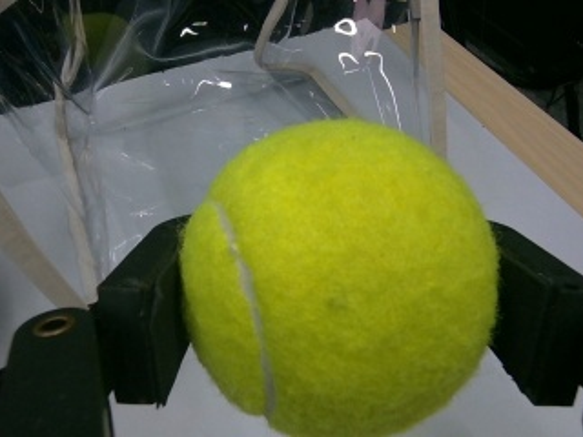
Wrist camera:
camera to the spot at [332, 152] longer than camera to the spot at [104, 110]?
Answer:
no
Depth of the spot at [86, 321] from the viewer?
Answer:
2.5in, roughly.
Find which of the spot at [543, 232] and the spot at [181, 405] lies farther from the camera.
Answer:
The spot at [543, 232], it's more distant.
